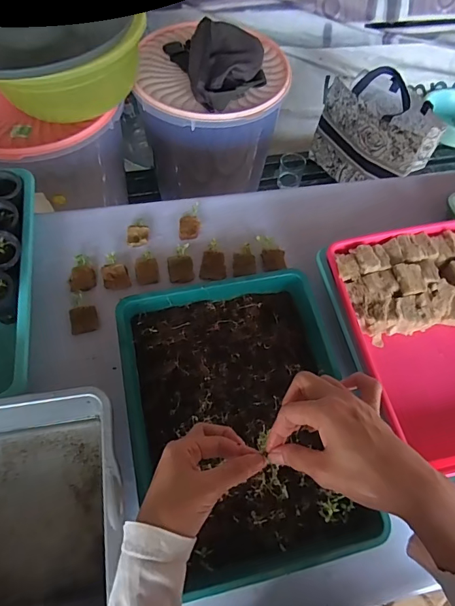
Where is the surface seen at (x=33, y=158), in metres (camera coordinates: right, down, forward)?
(-0.346, -0.258, 0.719)

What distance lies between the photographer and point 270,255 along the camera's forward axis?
2.014 ft

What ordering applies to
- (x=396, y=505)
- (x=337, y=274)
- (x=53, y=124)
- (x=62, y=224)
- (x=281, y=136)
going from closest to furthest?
(x=396, y=505), (x=337, y=274), (x=62, y=224), (x=53, y=124), (x=281, y=136)

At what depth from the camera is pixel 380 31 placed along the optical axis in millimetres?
1305

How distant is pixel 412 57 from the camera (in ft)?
4.590

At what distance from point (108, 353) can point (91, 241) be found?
17.8 centimetres

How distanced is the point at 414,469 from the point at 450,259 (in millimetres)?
385

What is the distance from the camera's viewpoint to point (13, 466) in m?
0.478

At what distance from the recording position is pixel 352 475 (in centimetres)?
29.1

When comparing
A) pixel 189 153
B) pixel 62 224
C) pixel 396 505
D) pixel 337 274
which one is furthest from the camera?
pixel 189 153

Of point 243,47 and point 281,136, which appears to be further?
point 281,136

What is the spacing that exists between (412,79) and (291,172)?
604 millimetres

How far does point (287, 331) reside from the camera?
0.559m

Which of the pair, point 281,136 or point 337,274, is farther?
point 281,136

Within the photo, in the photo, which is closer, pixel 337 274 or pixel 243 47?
pixel 337 274

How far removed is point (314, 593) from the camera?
1.498 feet

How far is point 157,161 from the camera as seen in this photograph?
0.976 meters

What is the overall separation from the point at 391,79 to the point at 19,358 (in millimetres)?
1135

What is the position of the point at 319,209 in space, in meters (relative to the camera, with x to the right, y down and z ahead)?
(0.160, -0.164, 0.705)

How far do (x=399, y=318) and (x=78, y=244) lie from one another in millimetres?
464

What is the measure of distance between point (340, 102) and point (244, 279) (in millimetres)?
762

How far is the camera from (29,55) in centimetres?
70.4

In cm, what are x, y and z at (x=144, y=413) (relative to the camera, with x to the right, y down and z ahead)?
(-10.3, 13.8, 50.3)
